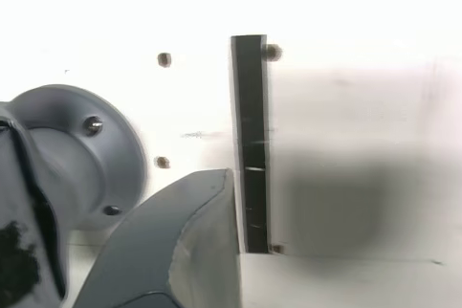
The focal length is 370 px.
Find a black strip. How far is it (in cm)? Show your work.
Pixel: (251, 141)
Edge pixels: (249, 35), (253, 253)
Apparent span = sqrt((253 - 249)**2 + (253 - 35)**2) = 218 px
Physical span ~ 14.8 cm
Depth = focal length * physical span / apparent span = 370 * 14.8 / 218 = 25.1 cm
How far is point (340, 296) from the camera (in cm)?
28.9
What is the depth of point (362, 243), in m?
0.262
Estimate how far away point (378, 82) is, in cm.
21.0
